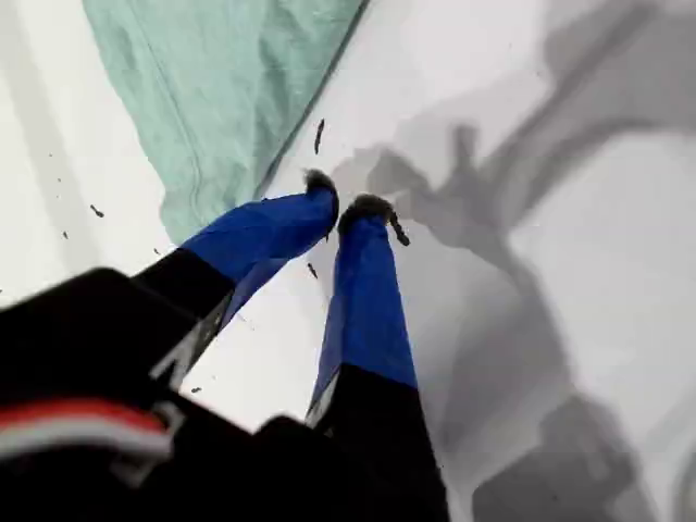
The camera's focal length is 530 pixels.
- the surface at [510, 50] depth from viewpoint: 143 millimetres
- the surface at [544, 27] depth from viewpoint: 138 millimetres
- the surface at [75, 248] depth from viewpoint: 283 millimetres
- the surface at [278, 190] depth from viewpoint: 199 millimetres
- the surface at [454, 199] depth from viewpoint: 161 millimetres
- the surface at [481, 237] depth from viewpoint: 160 millimetres
